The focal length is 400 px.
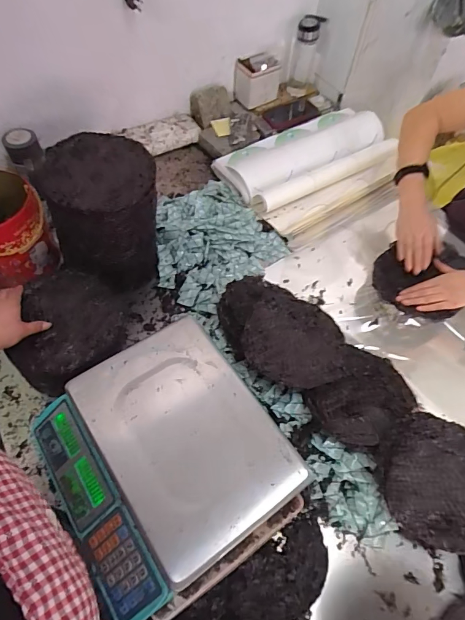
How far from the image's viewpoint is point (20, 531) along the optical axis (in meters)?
0.273

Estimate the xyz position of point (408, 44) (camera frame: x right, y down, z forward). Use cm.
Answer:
(51.0, -77.0, 115.4)

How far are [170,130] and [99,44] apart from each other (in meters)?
0.256

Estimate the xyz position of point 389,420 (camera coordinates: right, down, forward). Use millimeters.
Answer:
(278, 194, 702)

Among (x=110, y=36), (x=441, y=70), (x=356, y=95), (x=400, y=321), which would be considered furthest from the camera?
(x=441, y=70)

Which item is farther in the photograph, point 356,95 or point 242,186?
point 356,95

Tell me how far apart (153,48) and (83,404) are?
0.884 meters

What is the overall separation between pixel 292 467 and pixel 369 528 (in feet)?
0.744

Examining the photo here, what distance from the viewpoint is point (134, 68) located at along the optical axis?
3.441ft

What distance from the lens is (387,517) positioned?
663mm

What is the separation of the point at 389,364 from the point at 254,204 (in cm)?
51.0

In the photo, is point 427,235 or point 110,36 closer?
point 427,235

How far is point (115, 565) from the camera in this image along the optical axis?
0.532 metres

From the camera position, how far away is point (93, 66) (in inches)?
40.77

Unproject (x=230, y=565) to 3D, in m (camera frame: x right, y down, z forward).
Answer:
(-0.002, 0.376, 0.586)

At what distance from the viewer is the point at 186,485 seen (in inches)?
21.48

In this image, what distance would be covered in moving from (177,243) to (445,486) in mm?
706

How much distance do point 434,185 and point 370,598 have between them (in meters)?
1.112

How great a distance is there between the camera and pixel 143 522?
521 millimetres

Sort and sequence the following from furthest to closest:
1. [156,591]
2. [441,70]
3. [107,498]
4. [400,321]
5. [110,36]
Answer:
1. [441,70]
2. [110,36]
3. [400,321]
4. [107,498]
5. [156,591]

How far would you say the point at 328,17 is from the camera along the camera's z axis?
108.4 cm

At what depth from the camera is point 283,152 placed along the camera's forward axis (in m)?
1.075

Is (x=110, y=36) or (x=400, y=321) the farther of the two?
(x=110, y=36)
